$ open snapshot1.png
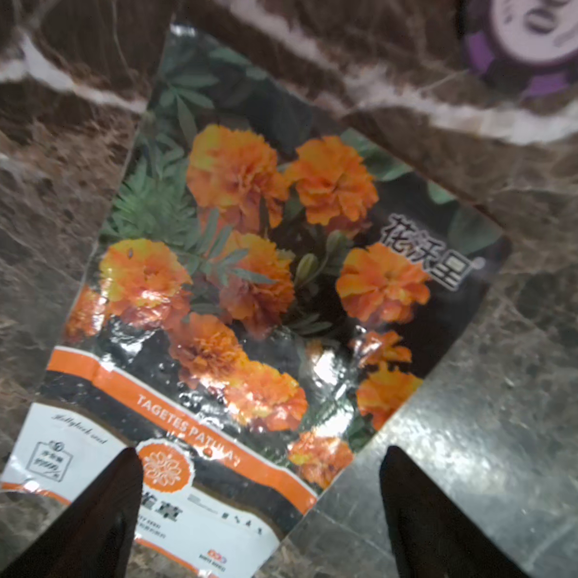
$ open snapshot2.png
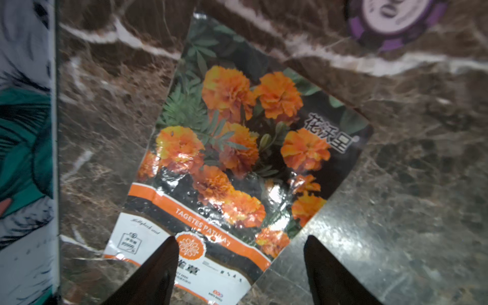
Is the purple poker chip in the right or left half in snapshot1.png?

right

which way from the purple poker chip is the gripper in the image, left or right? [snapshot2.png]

left

